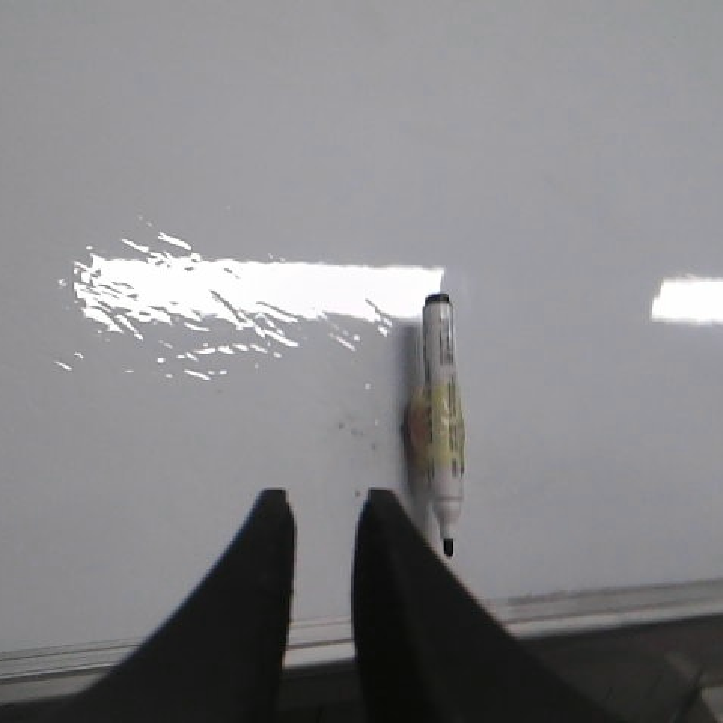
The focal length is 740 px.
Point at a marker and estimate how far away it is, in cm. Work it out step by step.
Pixel: (445, 420)
Endpoints: (441, 294), (447, 556)
Size in pixels = √((447 - 441)² + (556 - 294)²) = 262 px
True size ≈ 12.6 cm
Depth = focal length × true size / size in pixels = 740 × 12.6 / 262 = 35.6 cm
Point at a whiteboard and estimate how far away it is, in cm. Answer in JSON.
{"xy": [67, 169], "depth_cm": 35.2}
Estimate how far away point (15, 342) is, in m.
0.317
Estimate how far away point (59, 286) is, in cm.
33.2
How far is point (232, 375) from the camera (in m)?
0.347
